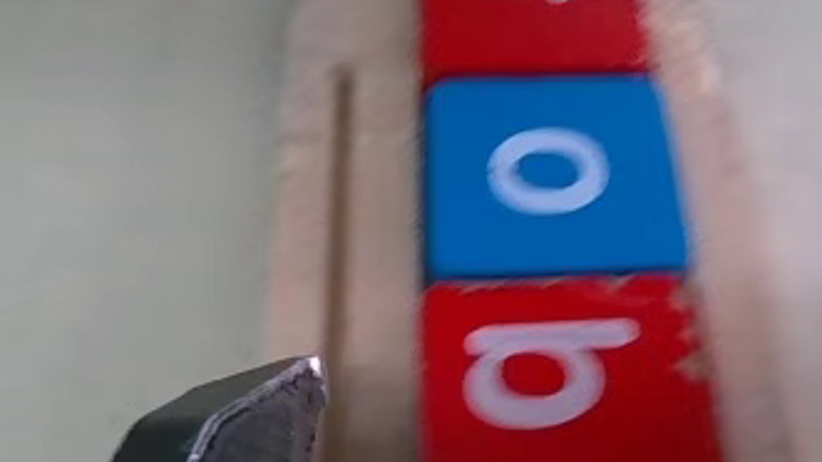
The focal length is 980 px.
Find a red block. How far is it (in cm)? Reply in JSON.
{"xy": [567, 396], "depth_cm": 10.8}
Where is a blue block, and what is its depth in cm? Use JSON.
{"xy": [550, 167], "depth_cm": 12.5}
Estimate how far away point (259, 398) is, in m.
0.083
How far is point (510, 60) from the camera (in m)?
0.134
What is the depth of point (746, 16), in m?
0.153
